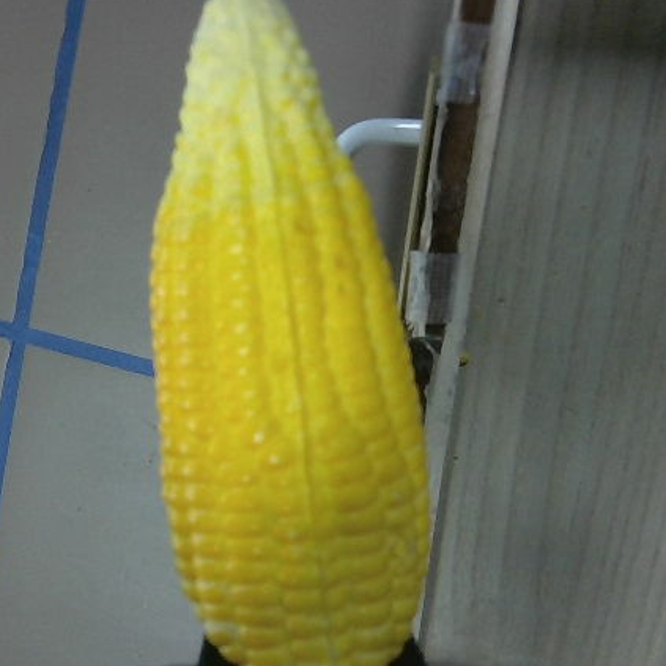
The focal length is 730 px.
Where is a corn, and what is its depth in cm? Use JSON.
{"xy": [296, 490], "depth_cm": 11.7}
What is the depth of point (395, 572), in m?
0.12
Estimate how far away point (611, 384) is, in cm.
27.2
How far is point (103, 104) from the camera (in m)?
0.41
